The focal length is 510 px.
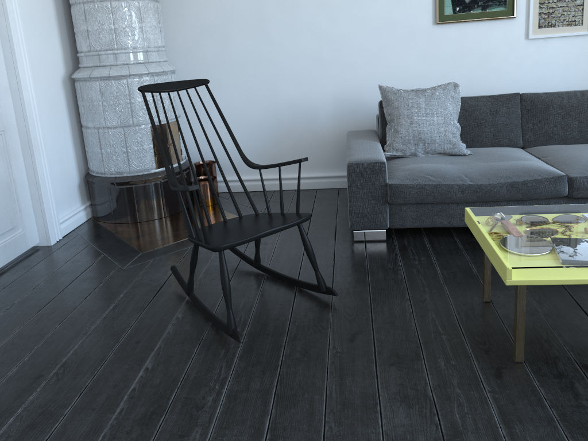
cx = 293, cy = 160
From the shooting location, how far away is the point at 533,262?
1004 cm

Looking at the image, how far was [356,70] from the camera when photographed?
12.6 ft

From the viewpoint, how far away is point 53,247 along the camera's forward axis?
126 inches

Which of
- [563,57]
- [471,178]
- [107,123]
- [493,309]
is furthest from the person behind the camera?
[563,57]

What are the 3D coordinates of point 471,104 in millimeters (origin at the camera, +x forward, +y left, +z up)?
(3435, -1207, 376)

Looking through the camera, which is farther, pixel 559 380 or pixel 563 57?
pixel 563 57

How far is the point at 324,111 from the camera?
3934mm

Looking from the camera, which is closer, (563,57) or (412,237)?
(412,237)

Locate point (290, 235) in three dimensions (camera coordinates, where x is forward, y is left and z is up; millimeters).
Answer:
(3115, 19, -465)

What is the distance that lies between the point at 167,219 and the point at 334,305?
1723 millimetres

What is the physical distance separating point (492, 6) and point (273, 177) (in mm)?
2072

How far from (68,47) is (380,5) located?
226 centimetres

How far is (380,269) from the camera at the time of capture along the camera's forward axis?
2578mm

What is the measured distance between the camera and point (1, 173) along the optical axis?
2.91 meters

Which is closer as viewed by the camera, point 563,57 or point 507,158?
point 507,158

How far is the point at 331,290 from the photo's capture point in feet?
7.46

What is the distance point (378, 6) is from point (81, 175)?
250 centimetres

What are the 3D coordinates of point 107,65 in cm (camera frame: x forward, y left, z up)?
(338, 125, 63)

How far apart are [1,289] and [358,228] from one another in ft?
6.38

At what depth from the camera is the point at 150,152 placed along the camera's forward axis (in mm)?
3516

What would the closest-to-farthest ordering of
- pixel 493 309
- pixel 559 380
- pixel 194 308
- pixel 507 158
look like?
pixel 559 380, pixel 493 309, pixel 194 308, pixel 507 158

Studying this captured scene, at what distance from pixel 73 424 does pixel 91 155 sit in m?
2.23

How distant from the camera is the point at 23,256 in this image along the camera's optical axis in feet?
10.1
